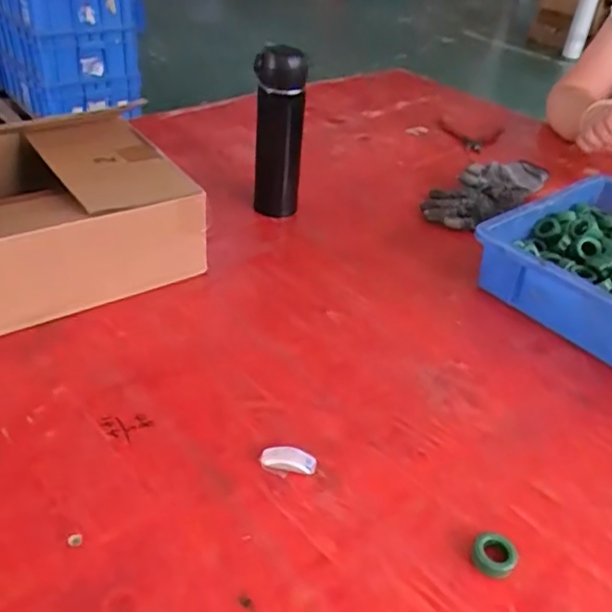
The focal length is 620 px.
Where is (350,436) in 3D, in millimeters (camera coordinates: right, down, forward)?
(40, 116, 549)

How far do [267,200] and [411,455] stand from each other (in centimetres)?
45.3

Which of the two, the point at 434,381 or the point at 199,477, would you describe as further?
the point at 434,381

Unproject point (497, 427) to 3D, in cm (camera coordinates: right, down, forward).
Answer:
(17.6, 11.2, 56.8)

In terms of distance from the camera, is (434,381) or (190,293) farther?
(190,293)

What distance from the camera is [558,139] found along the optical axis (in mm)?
1250

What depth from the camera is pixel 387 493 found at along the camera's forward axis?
50.3cm

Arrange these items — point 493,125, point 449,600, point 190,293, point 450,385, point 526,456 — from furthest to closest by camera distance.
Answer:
point 493,125
point 190,293
point 450,385
point 526,456
point 449,600

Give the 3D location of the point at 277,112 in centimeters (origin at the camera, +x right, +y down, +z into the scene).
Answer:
(-3.6, -24.6, 78.6)

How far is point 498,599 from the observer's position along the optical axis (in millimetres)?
434

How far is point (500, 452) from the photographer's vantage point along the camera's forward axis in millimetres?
546

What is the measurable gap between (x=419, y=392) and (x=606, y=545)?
198 mm

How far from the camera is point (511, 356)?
2.109 ft

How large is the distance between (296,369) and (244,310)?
10.5 cm

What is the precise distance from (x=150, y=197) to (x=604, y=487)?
1.657 ft

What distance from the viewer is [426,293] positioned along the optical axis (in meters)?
0.735

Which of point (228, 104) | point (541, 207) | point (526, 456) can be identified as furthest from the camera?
point (228, 104)

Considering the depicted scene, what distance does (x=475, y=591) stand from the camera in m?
0.439

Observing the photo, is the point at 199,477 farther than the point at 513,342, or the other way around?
the point at 513,342

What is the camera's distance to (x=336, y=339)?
647 millimetres

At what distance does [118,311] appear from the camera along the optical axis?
2.177 feet

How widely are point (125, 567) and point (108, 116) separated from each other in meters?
0.555

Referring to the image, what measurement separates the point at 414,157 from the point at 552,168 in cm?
23.6
